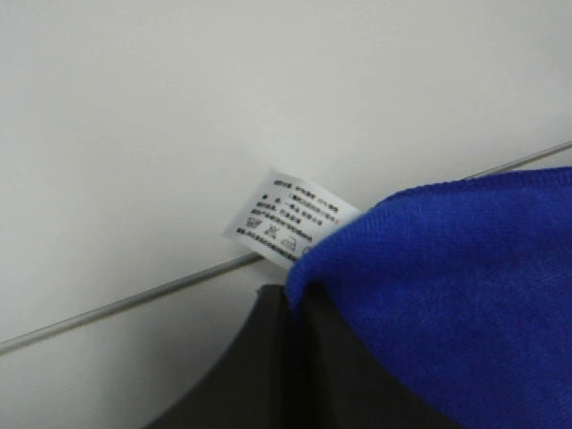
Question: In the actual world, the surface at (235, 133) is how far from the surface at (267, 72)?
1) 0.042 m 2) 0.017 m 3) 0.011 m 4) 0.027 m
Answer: 1

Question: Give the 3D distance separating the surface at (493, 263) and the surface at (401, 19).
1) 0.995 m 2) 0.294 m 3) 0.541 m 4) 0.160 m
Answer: 4

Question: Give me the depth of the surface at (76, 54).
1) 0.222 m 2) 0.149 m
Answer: 1

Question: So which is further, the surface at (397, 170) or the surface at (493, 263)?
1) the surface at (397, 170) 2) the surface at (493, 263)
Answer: 1

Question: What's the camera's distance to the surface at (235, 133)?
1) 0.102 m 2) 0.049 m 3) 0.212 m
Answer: 3

